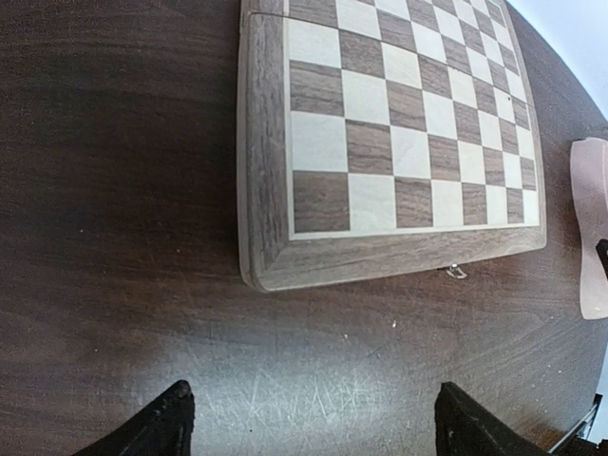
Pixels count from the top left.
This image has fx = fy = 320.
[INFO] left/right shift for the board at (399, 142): right by 2 inches
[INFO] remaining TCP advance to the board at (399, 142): 5 inches
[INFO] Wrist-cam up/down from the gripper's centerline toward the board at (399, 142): up
